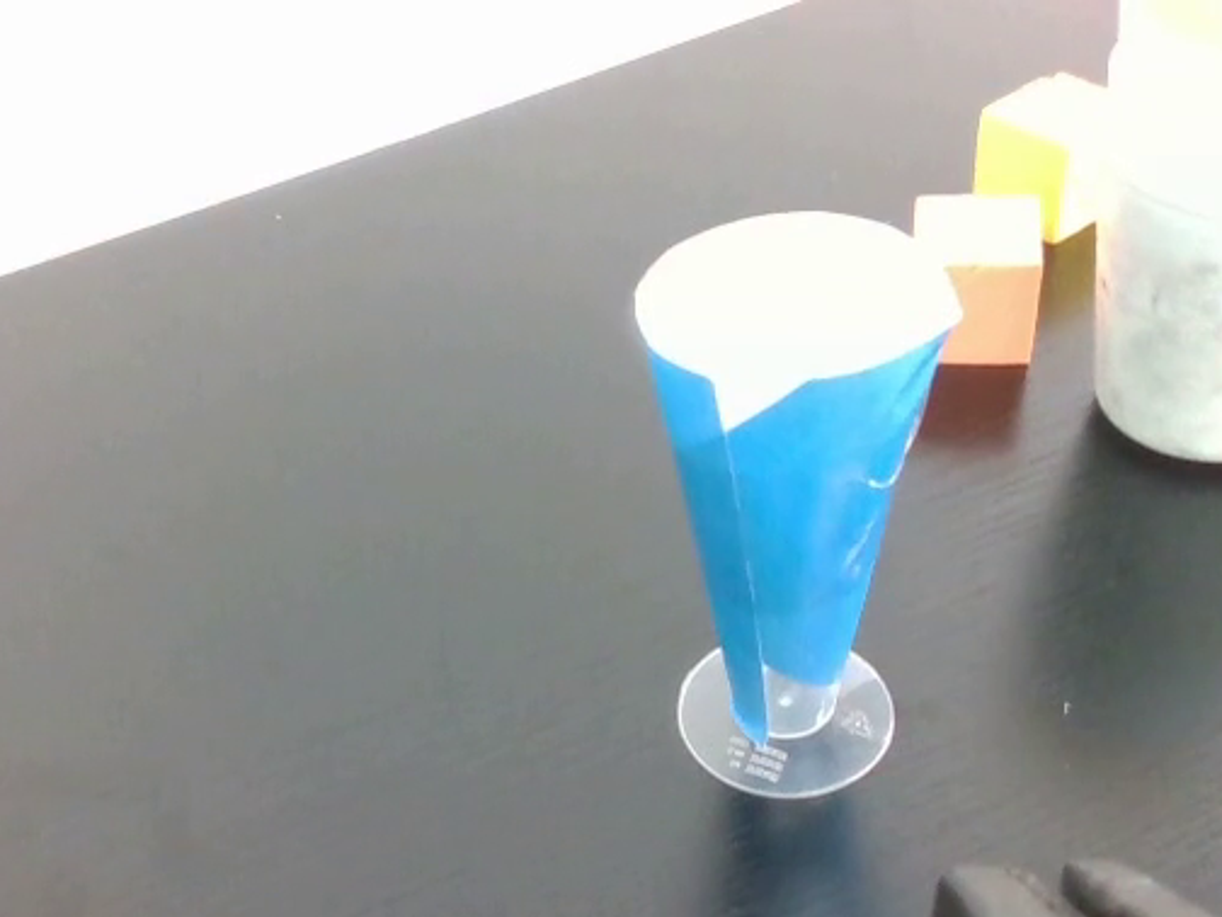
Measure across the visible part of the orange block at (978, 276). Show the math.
Real size ≈ 5.4 cm
Edge pixels: (978, 195), (978, 365)
Size in pixels = 365 - 195 = 170 px
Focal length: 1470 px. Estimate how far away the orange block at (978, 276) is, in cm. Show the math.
Depth = focal length * real size / size in pixels = 1470 * 5.4 / 170 = 46.7 cm
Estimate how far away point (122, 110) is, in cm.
60.3
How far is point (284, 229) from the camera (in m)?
0.61
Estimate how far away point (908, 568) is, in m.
0.42
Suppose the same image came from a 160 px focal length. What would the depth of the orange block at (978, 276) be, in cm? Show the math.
Depth = focal length * real size / size in pixels = 160 * 5.4 / 170 = 5.1 cm
